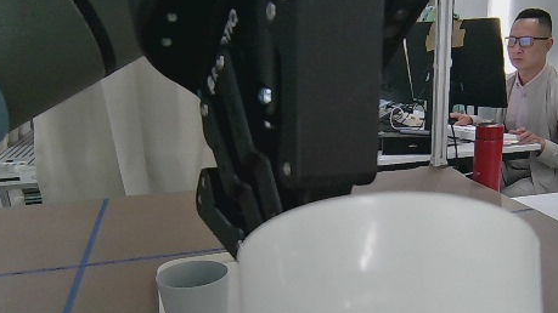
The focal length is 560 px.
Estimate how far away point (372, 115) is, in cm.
18.1
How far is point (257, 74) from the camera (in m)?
0.192
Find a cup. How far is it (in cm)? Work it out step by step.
Position in the image: (191, 286)
Edges: (163, 306), (226, 306)
Size in the image = 226 − 163 = 63 px
Real size ≈ 6.4 cm
Depth = focal length × real size / size in the image = 560 × 6.4 / 63 = 56.9 cm
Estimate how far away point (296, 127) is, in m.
0.173
